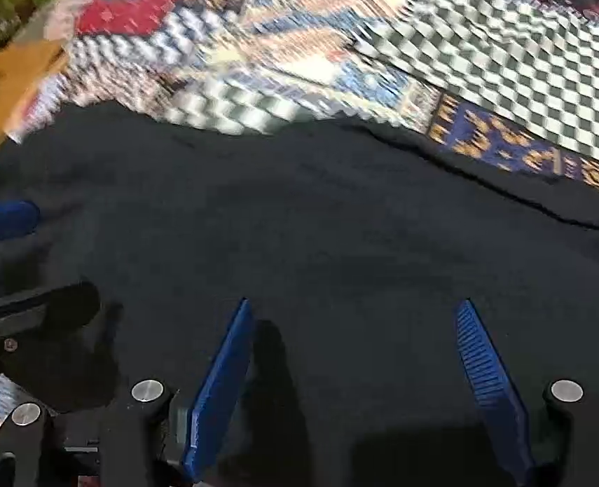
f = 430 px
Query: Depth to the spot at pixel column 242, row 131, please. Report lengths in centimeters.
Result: Roughly 29 cm
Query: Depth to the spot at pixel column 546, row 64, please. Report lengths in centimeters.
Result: Roughly 32 cm
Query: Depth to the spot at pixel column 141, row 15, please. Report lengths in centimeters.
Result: Roughly 43 cm
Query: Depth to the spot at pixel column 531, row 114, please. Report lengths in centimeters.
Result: Roughly 30 cm
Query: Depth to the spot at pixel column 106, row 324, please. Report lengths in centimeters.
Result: Roughly 18 cm
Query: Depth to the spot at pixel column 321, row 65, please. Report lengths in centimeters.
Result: Roughly 29 cm
